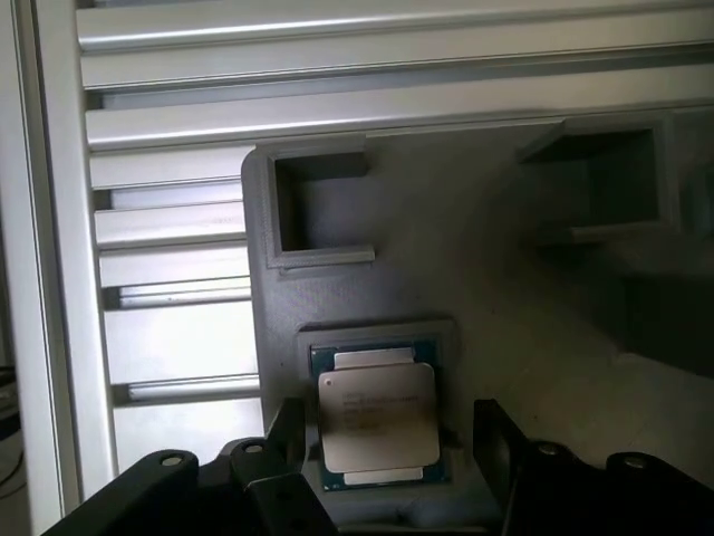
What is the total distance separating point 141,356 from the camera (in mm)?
176

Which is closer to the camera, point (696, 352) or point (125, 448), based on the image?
point (696, 352)

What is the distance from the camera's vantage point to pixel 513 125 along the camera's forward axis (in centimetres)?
16.8

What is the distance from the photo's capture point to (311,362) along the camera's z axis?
0.525ft

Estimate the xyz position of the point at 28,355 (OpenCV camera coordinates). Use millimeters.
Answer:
(-131, 33, 173)

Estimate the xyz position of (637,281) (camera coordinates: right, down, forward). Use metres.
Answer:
(0.105, 0.003, 0.162)

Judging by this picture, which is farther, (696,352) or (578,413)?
(578,413)

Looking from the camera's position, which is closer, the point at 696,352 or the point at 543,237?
the point at 696,352

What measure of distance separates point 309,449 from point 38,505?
0.114 metres

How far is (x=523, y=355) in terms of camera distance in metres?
0.170

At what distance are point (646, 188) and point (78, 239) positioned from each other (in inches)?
8.15

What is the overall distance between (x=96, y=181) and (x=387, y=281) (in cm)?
12.3

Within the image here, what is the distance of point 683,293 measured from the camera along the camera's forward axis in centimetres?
13.8

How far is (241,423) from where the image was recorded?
0.176 m

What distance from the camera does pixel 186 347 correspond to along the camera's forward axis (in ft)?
0.578

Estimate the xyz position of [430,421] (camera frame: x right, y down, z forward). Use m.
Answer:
(0.026, 0.053, 0.155)

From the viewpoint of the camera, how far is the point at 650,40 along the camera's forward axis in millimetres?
173

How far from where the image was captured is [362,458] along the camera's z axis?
0.155m

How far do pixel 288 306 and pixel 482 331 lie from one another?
0.075m

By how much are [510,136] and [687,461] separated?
0.481 feet

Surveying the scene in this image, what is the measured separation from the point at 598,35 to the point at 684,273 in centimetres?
10.0
